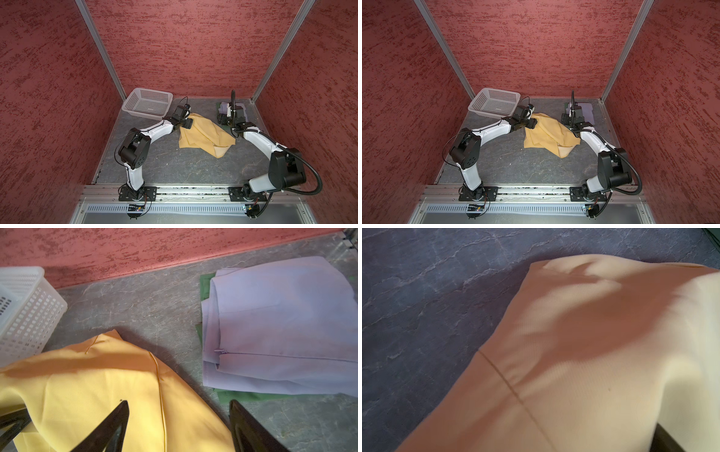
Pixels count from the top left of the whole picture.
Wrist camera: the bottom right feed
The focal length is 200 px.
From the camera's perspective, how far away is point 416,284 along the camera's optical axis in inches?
9.45

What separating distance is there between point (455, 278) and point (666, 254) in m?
0.252

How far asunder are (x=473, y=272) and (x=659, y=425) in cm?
22.4

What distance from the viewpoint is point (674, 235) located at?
0.233 meters

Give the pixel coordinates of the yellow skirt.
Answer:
(596,374)

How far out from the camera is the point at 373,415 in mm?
214

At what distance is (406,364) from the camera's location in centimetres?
22.2

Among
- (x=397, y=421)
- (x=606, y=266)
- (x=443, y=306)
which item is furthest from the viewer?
(x=443, y=306)

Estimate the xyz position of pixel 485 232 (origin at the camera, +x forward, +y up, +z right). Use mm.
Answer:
(249, 123, -65)

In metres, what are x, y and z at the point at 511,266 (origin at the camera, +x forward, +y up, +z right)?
(0.238, 0.079, -0.033)

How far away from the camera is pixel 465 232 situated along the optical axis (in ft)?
0.823

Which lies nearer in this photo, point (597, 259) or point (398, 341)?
point (597, 259)

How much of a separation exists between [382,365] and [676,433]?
0.824ft

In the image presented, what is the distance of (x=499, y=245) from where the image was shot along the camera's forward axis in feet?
0.802

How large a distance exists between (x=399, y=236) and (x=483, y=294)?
123 mm

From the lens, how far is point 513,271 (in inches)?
9.30

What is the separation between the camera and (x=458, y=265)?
0.242 metres

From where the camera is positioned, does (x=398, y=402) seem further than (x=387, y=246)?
No
